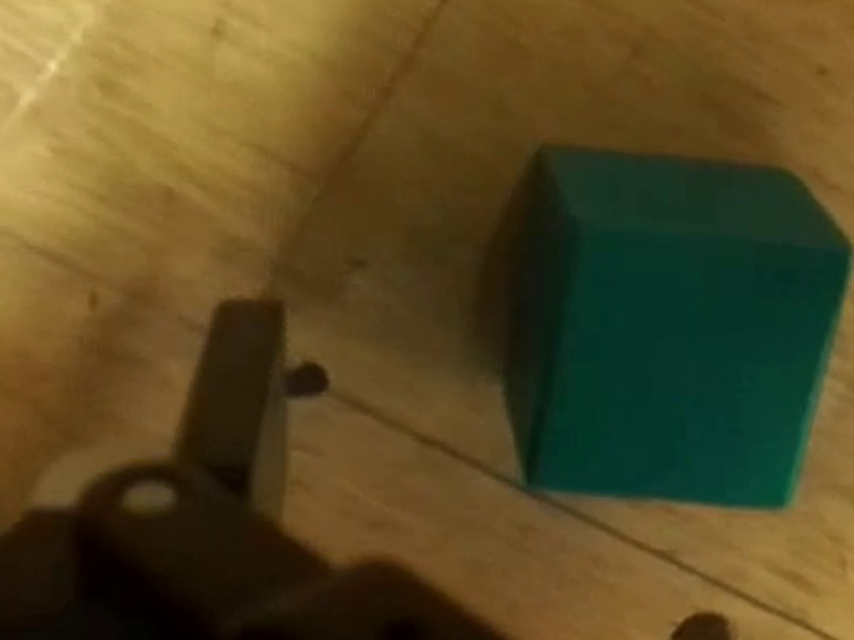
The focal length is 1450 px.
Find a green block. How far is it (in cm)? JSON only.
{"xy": [688, 335], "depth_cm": 15.8}
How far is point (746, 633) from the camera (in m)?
0.202
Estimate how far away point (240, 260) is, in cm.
17.9
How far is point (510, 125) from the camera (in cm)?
17.5
